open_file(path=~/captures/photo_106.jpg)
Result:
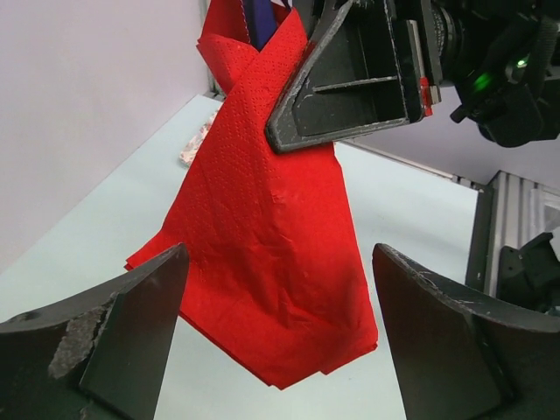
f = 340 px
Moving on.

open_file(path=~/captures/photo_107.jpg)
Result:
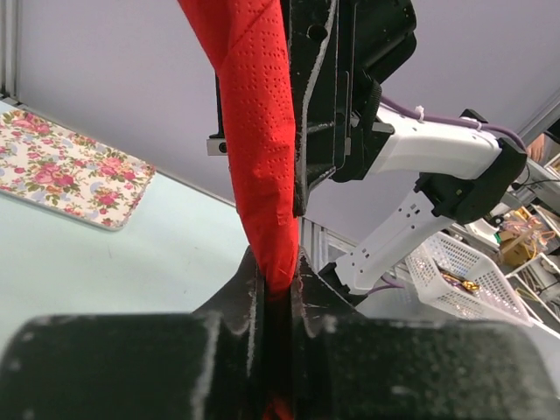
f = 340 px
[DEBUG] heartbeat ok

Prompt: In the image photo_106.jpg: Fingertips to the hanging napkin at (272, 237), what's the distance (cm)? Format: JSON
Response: {"value_cm": 1.0}

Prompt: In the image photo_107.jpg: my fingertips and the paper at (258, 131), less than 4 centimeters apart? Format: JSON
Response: {"value": false}

